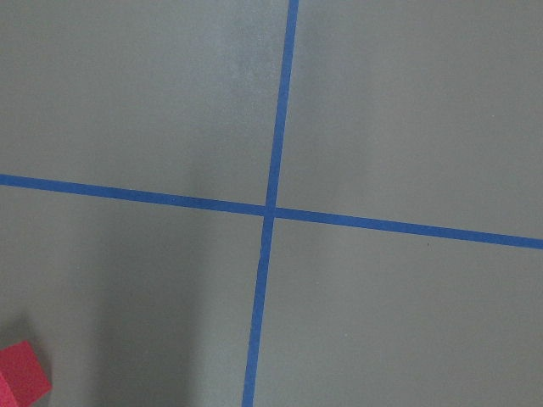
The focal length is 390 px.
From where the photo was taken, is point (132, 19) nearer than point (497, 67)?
Yes

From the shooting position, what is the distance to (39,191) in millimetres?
366

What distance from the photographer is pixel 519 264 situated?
395mm

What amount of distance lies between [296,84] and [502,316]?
0.31 meters

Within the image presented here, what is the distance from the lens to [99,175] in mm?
372

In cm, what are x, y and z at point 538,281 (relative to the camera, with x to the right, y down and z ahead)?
(27.0, 8.0, 39.5)

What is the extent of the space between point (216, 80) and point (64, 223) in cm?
20.0

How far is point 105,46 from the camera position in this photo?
386 millimetres

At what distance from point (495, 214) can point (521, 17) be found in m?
0.22

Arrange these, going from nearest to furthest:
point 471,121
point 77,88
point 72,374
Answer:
point 72,374, point 77,88, point 471,121

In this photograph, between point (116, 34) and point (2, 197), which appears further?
point (116, 34)

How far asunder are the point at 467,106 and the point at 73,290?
43.1cm

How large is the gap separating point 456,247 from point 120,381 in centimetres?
34.3

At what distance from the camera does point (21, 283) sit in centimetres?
35.6

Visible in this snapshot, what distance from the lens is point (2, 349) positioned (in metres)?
0.32

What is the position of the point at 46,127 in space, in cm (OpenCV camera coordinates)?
(-21.5, -7.1, 37.3)

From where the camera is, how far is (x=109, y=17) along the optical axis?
389 mm

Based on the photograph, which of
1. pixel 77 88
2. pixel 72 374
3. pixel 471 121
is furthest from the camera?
pixel 471 121

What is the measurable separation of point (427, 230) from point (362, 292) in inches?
3.56

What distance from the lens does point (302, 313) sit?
1.221 ft

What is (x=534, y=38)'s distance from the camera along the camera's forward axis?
0.42 metres

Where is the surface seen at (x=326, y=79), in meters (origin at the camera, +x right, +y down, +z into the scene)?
(0.056, -0.126, 0.400)

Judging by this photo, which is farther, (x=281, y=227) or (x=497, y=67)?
(x=497, y=67)
